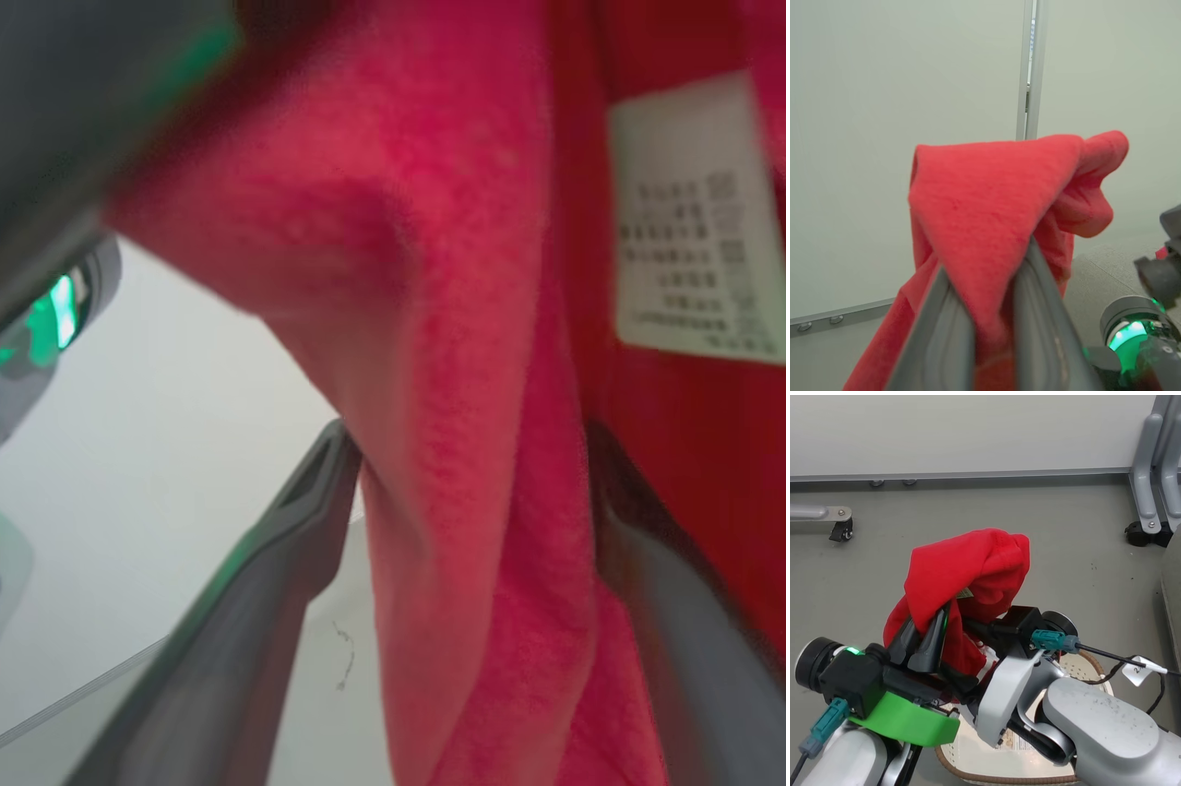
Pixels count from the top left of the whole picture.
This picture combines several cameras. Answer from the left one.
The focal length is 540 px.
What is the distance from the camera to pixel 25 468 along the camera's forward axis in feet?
1.797

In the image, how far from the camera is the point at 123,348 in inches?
21.46

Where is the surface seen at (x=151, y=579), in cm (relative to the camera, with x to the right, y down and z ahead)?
(-28.7, 22.3, 66.6)

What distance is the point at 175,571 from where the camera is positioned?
2.222ft

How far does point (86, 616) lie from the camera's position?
644 mm

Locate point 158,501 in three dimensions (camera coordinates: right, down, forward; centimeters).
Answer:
(-26.2, 12.3, 63.0)

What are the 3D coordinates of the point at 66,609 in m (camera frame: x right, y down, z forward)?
(-0.363, 0.243, 0.627)

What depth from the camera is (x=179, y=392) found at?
0.591 m

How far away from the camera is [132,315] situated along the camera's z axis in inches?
21.23

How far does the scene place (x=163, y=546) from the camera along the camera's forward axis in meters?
0.655

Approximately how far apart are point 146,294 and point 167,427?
0.147m

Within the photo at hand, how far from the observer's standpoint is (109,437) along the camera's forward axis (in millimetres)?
574

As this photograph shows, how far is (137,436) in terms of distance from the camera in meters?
0.588
